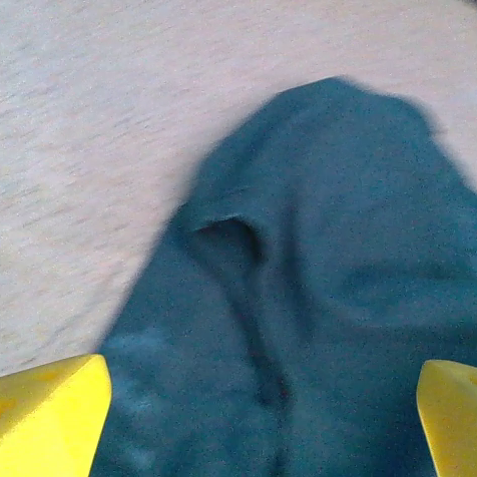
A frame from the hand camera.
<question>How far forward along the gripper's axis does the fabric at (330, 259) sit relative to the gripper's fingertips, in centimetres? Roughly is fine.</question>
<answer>16</answer>
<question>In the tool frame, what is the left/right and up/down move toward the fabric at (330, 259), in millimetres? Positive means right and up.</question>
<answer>[44, -58]</answer>
